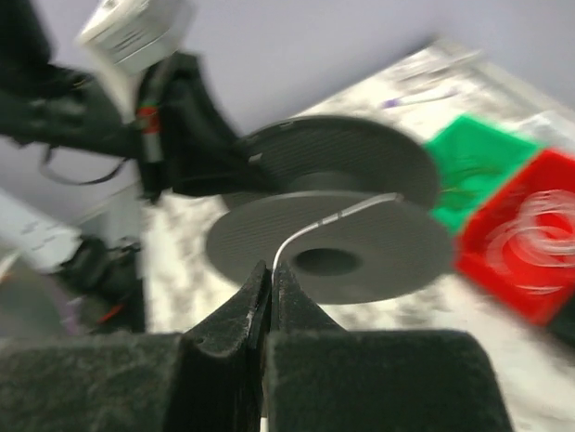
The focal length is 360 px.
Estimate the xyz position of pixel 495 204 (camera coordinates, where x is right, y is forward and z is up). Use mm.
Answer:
(246, 423, 13)

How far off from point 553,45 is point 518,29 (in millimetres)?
71

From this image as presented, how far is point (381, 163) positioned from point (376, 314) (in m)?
0.265

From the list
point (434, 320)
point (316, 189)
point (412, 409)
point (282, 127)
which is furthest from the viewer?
point (434, 320)

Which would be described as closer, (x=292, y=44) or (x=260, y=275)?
(x=260, y=275)

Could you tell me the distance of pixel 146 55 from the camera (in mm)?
181

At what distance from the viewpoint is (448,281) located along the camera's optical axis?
0.468 m

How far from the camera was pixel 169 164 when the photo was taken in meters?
0.258

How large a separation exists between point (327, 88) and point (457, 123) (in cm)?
38.3

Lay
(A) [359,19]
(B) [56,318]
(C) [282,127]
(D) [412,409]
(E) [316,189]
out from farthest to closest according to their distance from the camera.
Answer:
(A) [359,19] → (B) [56,318] → (E) [316,189] → (C) [282,127] → (D) [412,409]

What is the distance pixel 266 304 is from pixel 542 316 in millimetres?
396

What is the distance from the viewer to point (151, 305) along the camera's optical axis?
0.625 metres

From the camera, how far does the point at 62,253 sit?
0.535 metres

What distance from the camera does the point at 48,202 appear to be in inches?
32.61

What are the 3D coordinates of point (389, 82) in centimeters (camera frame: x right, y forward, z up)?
(21.1, 74.4, 27.5)

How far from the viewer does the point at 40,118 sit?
0.750ft

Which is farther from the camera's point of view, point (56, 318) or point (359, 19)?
point (359, 19)

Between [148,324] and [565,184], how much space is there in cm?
63.5

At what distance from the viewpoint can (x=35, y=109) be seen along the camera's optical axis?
0.738ft

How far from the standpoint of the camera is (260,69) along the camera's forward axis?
75.5 cm

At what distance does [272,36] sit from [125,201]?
1.572 feet

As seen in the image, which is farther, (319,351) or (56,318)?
(56,318)

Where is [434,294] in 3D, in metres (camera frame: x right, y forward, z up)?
(0.190, 0.465, -0.102)
